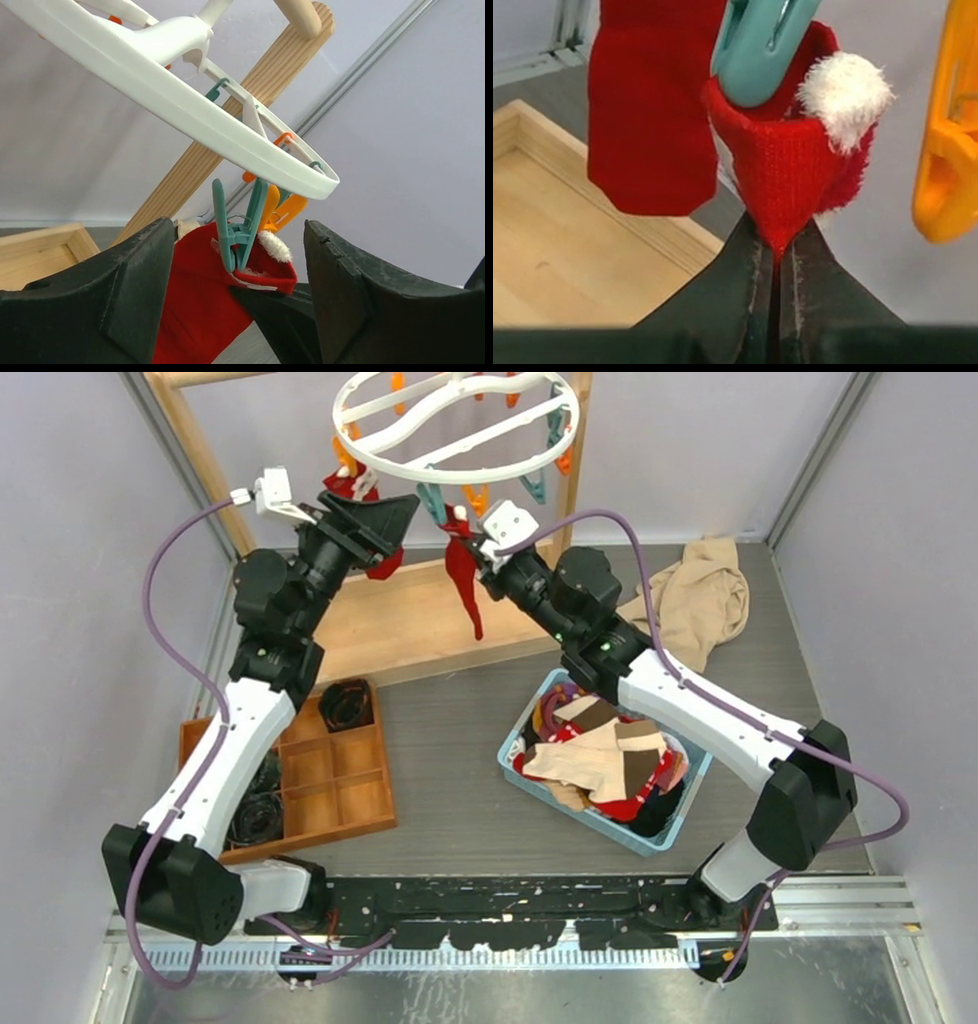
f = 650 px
the sock located at x=789, y=159 depth value - 112 mm.
depth reading for the spot at pixel x=786, y=36 - 133 mm.
the spot at pixel x=806, y=158 distance from lens - 113 mm.
the spot at pixel x=562, y=80 z-depth - 773 mm.
more distant: the spot at pixel x=540, y=34 or the spot at pixel x=890, y=142 - The spot at pixel x=540, y=34.
the sock located at x=789, y=159 to the spot at pixel x=746, y=4 dist - 41 mm.
